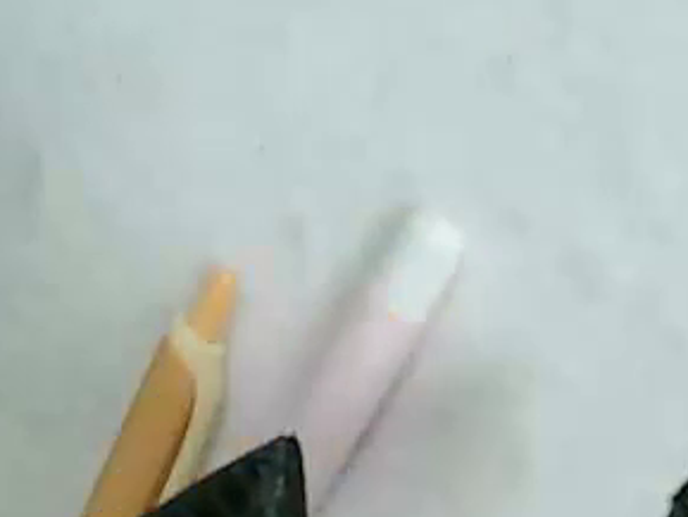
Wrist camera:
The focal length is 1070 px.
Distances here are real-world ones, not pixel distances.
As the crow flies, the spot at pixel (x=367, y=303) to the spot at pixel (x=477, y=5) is 5.5 cm.
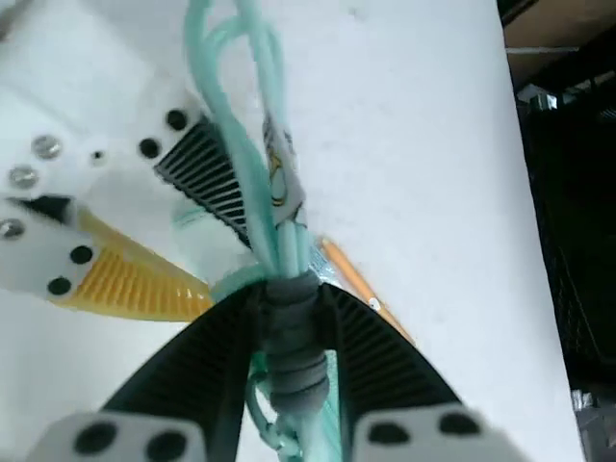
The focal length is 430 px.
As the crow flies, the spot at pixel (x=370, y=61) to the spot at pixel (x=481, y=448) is 36.3 cm.
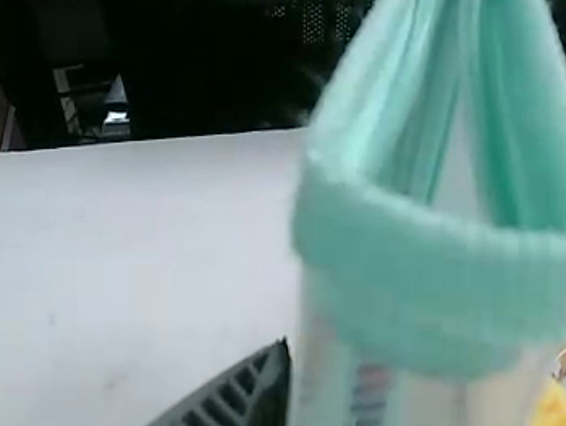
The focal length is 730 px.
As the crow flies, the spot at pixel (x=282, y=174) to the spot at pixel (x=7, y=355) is 18.9 cm.
